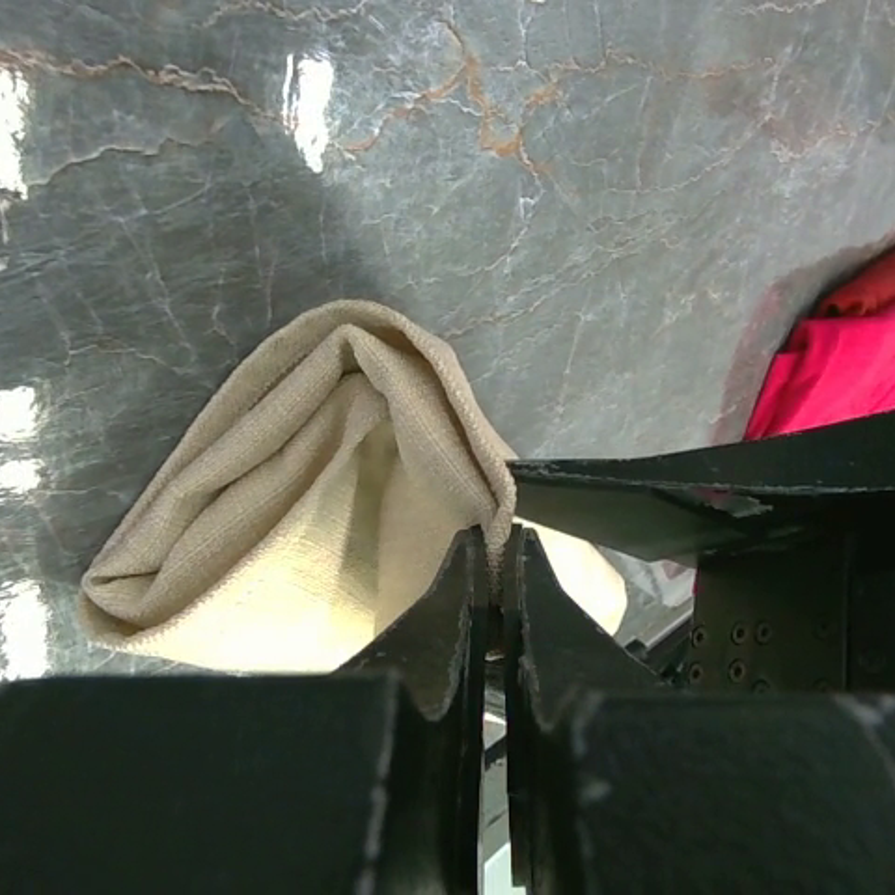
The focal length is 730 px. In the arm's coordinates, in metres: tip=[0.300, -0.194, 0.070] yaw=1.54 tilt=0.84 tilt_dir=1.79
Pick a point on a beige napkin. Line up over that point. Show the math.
Beige napkin: pixel (302, 513)
Where the gripper would land: (431, 497)
Error right in the picture ≈ -0.020 m
Error up in the picture ≈ -0.004 m
Picture right, in the arm's axes = (cos(yaw), sin(yaw)) = (cos(1.54), sin(1.54)) = (0.031, 1.000)
Picture up, in the arm's axes = (-sin(yaw), cos(yaw)) = (-1.000, 0.031)
Move = error right * picture right + error up * picture up = -0.020 * (0.031, 1.000) + (-0.004) * (-1.000, 0.031) = (0.003, -0.020) m
Goal = tip + move = (0.300, -0.194) + (0.003, -0.020) = (0.303, -0.214) m
Length of the move = sqrt(0.003^2 + (-0.020)^2) = 0.02022 m
Lined up to begin with (within 0.02 m)? 0.02022 >= 0.02, so no
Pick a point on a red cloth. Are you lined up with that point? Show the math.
Red cloth: pixel (841, 368)
Where the gripper would land: (431, 497)
Error right in the picture ≈ 0.347 m
Error up in the picture ≈ -0.141 m, ignoring height (the point only appears above the landing spot because of the viewpoint)
Picture right, in the arm's axes = (cos(yaw), sin(yaw)) = (cos(1.54), sin(1.54)) = (0.031, 1.000)
Picture up, in the arm's axes = (-sin(yaw), cos(yaw)) = (-1.000, 0.031)
Move = error right * picture right + error up * picture up = 0.347 * (0.031, 1.000) + (-0.141) * (-1.000, 0.031) = (0.152, 0.343) m
Goal = tip + move = (0.300, -0.194) + (0.152, 0.343) = (0.452, 0.149) m
Length of the move = sqrt(0.152^2 + 0.343^2) = 0.375 m
Lined up (within 0.02 m)? 0.375 >= 0.02, so no
